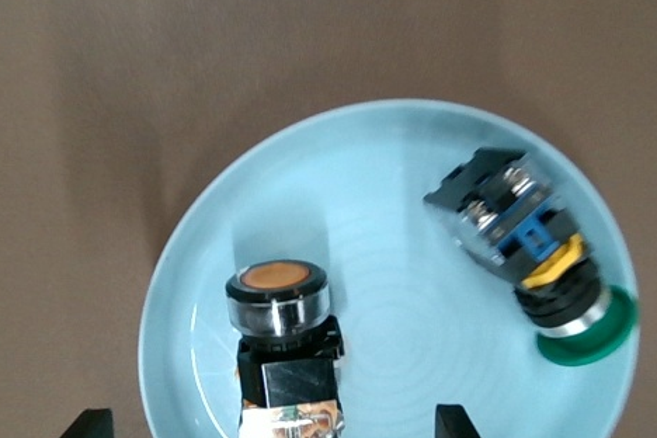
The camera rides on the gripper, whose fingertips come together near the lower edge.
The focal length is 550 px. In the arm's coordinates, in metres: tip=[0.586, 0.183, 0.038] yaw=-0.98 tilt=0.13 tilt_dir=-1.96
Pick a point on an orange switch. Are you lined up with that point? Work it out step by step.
Orange switch: pixel (278, 333)
Spot straight below the gripper: (276, 385)
Error right in the picture ~ 0.001 m
Error up in the picture ~ 0.019 m
Picture right, in the arm's axes = (cos(yaw), sin(yaw)) = (cos(-0.98), sin(-0.98)) = (0.557, -0.830)
Picture up, in the arm's axes = (-sin(yaw), cos(yaw)) = (0.830, 0.557)
Move = error right * picture right + error up * picture up = 0.001 * (0.557, -0.830) + 0.019 * (0.830, 0.557) = (0.016, 0.010) m
Goal = tip + move = (0.586, 0.183) + (0.016, 0.010) = (0.602, 0.193) m
Distance to move = sqrt(0.016**2 + 0.010**2) = 0.019 m
Lined up (within 0.02 m)? 0.019 < 0.02, so yes
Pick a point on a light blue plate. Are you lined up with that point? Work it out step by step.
Light blue plate: pixel (421, 361)
Spot straight below the gripper: (276, 385)
Error right in the picture ~ 0.057 m
Error up in the picture ~ -0.010 m (measured in the arm's xy plane; from this camera angle, the point appears above the landing spot)
Picture right, in the arm's axes = (cos(yaw), sin(yaw)) = (cos(-0.98), sin(-0.98)) = (0.557, -0.830)
Picture up, in the arm's axes = (-sin(yaw), cos(yaw)) = (0.830, 0.557)
Move = error right * picture right + error up * picture up = 0.057 * (0.557, -0.830) + (-0.010) * (0.830, 0.557) = (0.023, -0.053) m
Goal = tip + move = (0.586, 0.183) + (0.023, -0.053) = (0.609, 0.130) m
Distance to move = sqrt(0.023**2 + (-0.053)**2) = 0.058 m
Lined up (within 0.02 m)? 0.058 >= 0.02, so no
